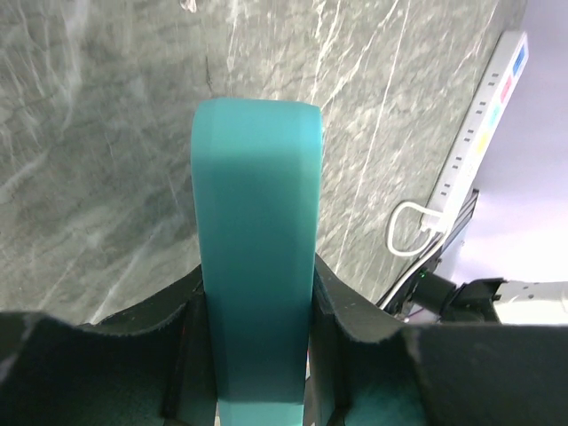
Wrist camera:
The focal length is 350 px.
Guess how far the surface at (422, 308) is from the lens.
59 cm
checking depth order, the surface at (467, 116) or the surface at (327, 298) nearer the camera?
The surface at (327, 298)
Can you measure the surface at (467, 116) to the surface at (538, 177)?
27 cm
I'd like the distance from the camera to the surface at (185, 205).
20 cm
